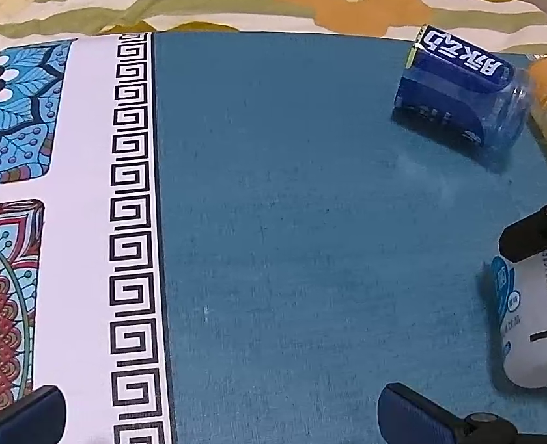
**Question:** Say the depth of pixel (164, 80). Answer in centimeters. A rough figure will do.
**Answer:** 32 cm

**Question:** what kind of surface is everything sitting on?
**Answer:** it's a cloth-like surface with a big plain area and a decorative patterned border along the left.

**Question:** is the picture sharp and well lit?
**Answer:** it's evenly lit and clear enough to make things out, though fine detail looks a bit soft.

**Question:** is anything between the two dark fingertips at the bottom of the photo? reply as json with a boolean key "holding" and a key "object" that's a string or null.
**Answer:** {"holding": false, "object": null}

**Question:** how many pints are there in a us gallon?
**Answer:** there are 8 pints in a us gallon.

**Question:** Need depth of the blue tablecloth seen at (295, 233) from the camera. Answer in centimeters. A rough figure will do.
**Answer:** 26 cm

